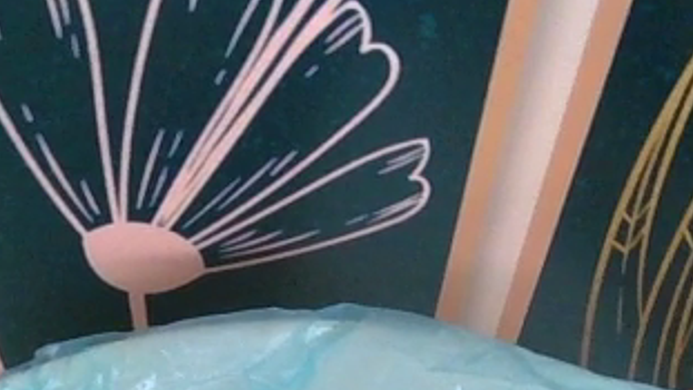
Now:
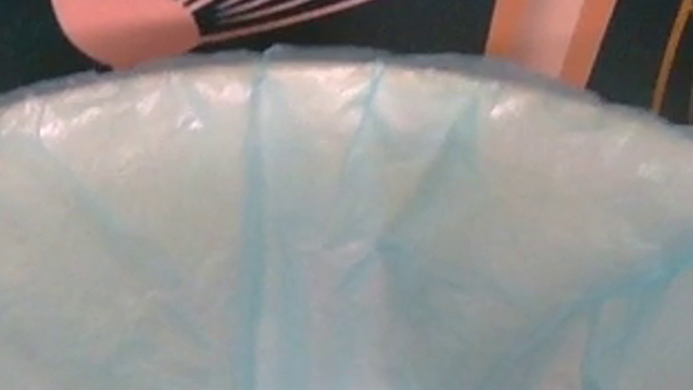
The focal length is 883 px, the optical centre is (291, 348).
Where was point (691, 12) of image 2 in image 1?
[614, 247]
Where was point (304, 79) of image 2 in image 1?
[314, 332]
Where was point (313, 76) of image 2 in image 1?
[321, 330]
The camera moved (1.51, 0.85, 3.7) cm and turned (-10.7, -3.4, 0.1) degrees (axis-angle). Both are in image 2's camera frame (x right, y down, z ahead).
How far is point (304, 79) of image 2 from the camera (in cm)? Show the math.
Match in image 1: (314, 332)
Lens distortion: small
Without the rotation = (314, 332) rotated by (10.7, 3.4, -0.1) degrees = (368, 164)
Parallax in y = 164 - 79 = 85 px
Pixels from centre = 164 - 348 = -184 px
Depth = (focal length * move down - pixels from centre * move ahead) / parallax = (883 * 0.85 - (-184) * 3.7) / 85 = (750.55 - (-680.8)) / 85 = 1431.35 / 85 = 16.8 cm
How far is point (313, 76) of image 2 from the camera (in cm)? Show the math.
Match in image 1: (321, 330)
Lens distortion: small
Without the rotation = (321, 330) rotated by (10.7, 3.4, -0.1) degrees = (375, 162)
Parallax in y = 162 - 76 = 86 px
Pixels from centre = 162 - 348 = -186 px
Depth = (focal length * move down - pixels from centre * move ahead) / parallax = (883 * 0.85 - (-186) * 3.7) / 86 = (750.55 - (-688.2)) / 86 = 1438.75 / 86 = 16.7 cm
